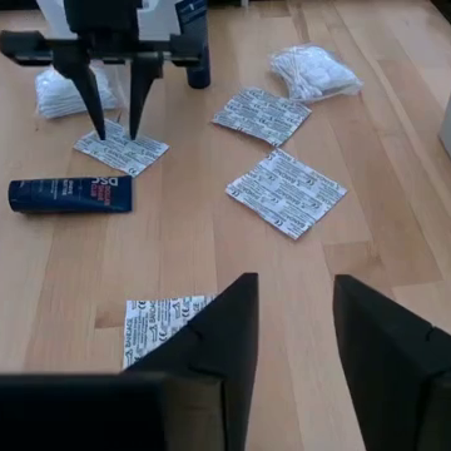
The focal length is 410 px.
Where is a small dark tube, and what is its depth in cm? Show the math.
Location: (79, 194)
Opposite edges: (69, 178), (70, 212)
Size in pixels = √((70 − 69)² + (212 − 178)²) = 34 px
True size ≈ 3.2 cm
Depth = focal length × true size ÷ size in pixels = 410 × 3.2 ÷ 34 = 38.6 cm
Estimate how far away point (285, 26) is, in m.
0.60
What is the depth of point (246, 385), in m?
0.08
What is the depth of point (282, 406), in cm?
27.3
